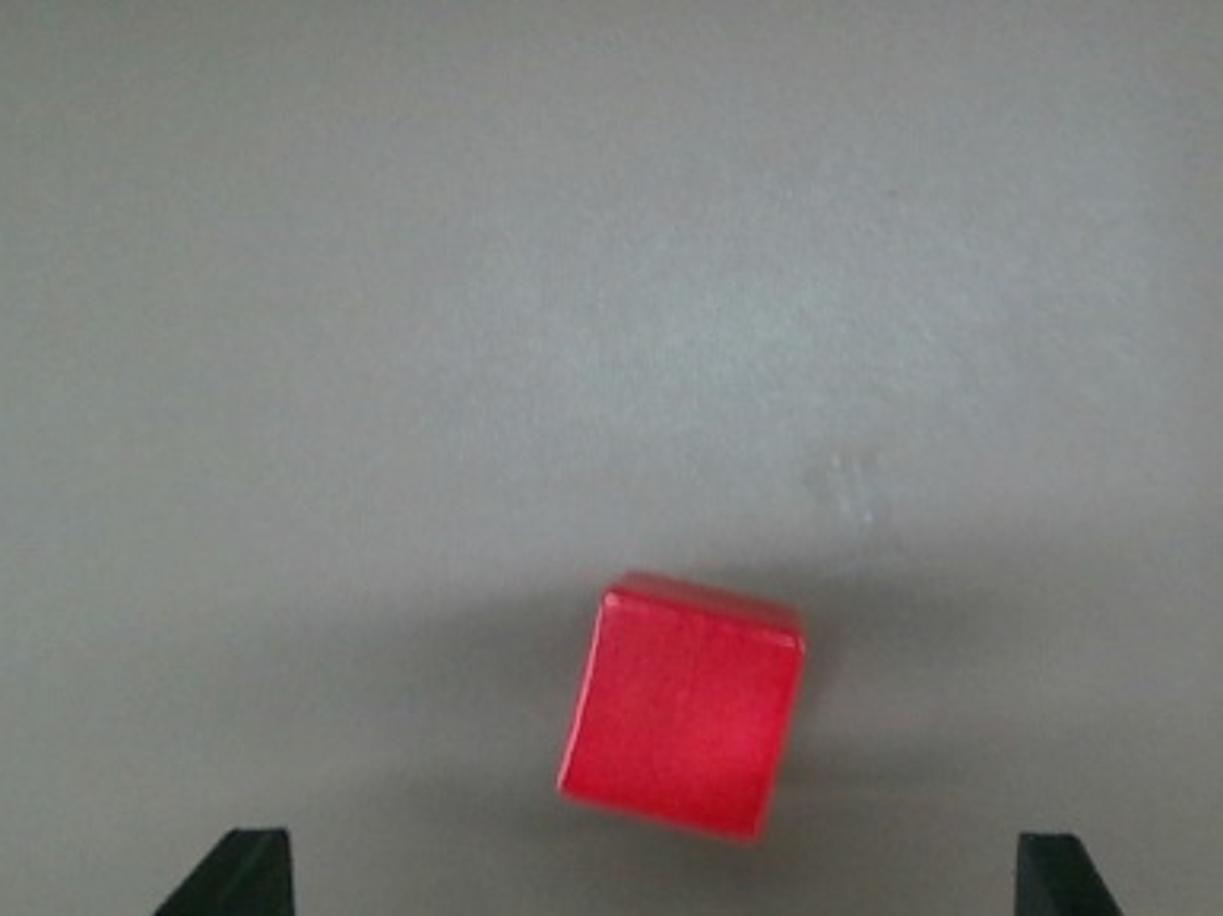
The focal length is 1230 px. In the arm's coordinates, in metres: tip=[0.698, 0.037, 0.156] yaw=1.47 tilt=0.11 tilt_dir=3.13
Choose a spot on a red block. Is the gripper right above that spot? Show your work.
Red block: at (695, 667)
Spot straight below the gripper: (698, 681)
Gap right in the picture ≈ -0.001 m
Gap up in the picture ≈ 0.003 m
Picture right, in the arm's axes = (cos(yaw), sin(yaw)) = (cos(1.47), sin(1.47)) = (0.101, 0.995)
Picture up, in the arm's axes = (-sin(yaw), cos(yaw)) = (-0.995, 0.101)
Move = gap right · picture right + gap up · picture up = -0.001 · (0.101, 0.995) + 0.003 · (-0.995, 0.101) = (-0.003, -0.001) m
New position = tip + move = (0.698, 0.037) + (-0.003, -0.001) = (0.695, 0.036) m
Length of the move = √((-0.003)² + (-0.001)²) = 0.003 m
Lined up (within 0.02 m)? 0.003 < 0.02, so yes
